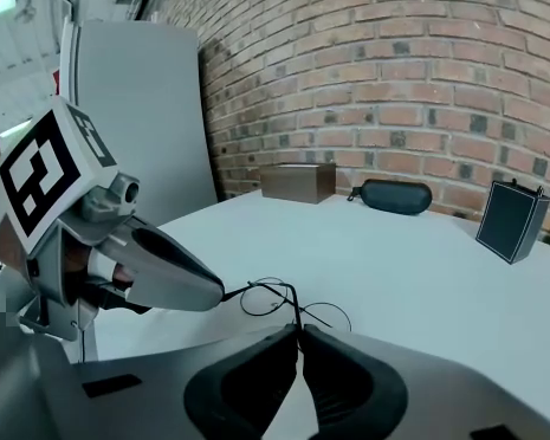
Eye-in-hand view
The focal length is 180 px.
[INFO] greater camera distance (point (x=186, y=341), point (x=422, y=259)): point (x=422, y=259)
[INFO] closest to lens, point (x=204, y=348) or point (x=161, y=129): point (x=204, y=348)
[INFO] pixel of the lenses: (x=273, y=296)
